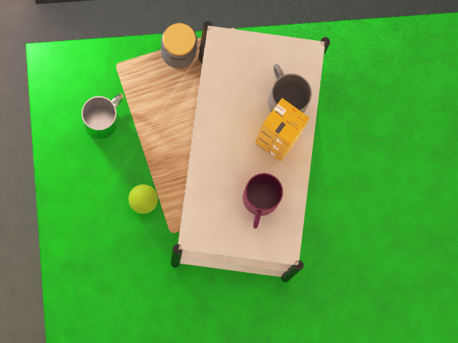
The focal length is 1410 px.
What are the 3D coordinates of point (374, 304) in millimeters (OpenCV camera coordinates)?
(352, 320, 3394)

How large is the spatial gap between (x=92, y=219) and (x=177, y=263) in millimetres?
255

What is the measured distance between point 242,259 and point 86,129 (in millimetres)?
513

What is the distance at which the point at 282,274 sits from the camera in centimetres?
336.7

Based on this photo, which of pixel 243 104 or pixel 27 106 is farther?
pixel 27 106

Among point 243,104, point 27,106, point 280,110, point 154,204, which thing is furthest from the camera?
point 27,106

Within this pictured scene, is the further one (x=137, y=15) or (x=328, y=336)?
(x=137, y=15)

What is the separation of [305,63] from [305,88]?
8.0 cm

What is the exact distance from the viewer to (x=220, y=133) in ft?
10.268

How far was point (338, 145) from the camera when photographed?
11.332 feet

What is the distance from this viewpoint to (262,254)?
3090 mm

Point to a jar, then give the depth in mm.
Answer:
(179,45), 3339 mm

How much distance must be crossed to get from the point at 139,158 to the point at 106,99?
0.583 ft

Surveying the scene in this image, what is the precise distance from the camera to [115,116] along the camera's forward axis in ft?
10.910

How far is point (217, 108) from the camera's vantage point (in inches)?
123.56

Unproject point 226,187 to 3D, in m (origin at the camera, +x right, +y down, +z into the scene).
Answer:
(-0.006, 0.036, 3.110)

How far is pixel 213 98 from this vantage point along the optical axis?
3.142m

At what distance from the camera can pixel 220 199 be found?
3105 mm
